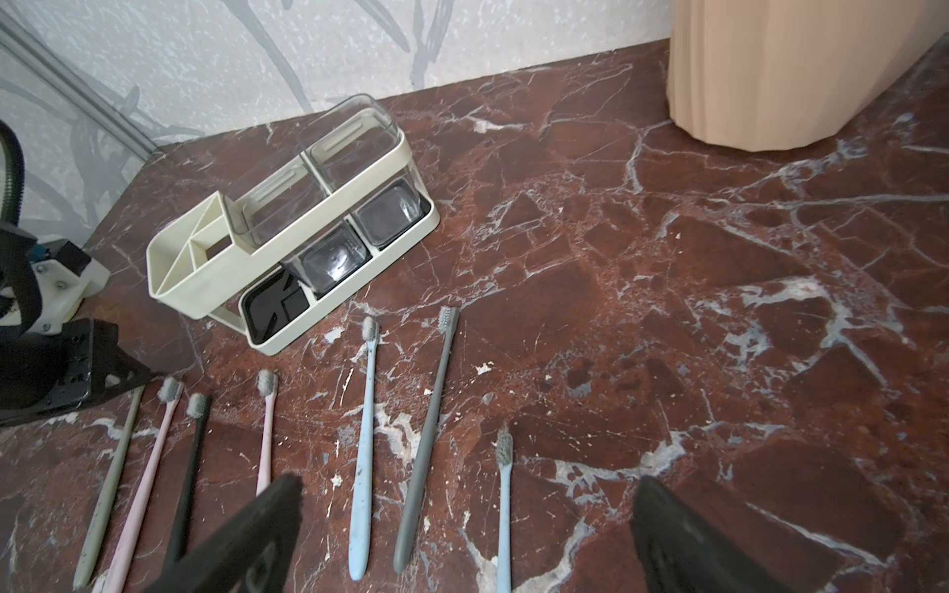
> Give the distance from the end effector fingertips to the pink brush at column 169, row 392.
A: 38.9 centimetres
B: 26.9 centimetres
A
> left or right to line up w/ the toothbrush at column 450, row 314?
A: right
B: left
B
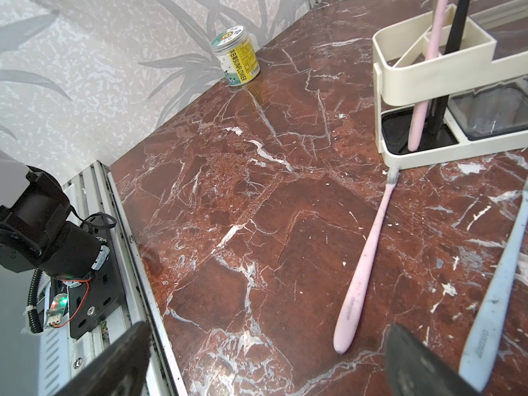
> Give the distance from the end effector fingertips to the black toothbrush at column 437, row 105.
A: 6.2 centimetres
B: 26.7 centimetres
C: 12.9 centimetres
B
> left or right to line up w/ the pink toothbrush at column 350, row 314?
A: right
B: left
A
